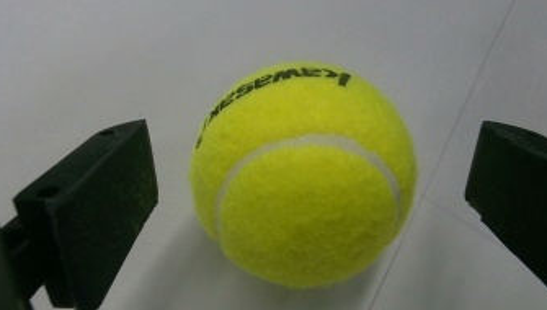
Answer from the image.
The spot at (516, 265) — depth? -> 140 mm
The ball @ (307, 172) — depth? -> 78 mm
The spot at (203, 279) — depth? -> 123 mm
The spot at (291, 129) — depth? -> 80 mm
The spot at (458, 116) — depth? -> 175 mm
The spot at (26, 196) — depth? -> 63 mm
